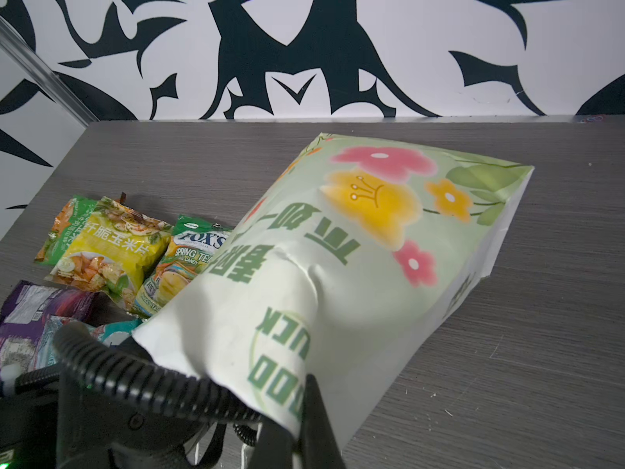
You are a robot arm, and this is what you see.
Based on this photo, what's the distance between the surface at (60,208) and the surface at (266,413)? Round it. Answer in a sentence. The real-world distance between the surface at (60,208) and the surface at (266,413) is approximately 69 centimetres.
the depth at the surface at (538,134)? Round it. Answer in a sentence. The surface at (538,134) lies at roughly 39 centimetres from the camera.
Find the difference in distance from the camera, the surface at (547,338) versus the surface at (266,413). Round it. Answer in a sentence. The difference in camera distance, the surface at (547,338) minus the surface at (266,413), is 20 centimetres.
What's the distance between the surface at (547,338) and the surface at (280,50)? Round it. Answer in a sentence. The distance separating the surface at (547,338) and the surface at (280,50) is roughly 52 centimetres.
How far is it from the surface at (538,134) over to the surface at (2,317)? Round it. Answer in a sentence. The distance of the surface at (538,134) from the surface at (2,317) is about 84 centimetres.
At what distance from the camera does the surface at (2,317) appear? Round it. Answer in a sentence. In this image, the depth of the surface at (2,317) is roughly 38 centimetres.
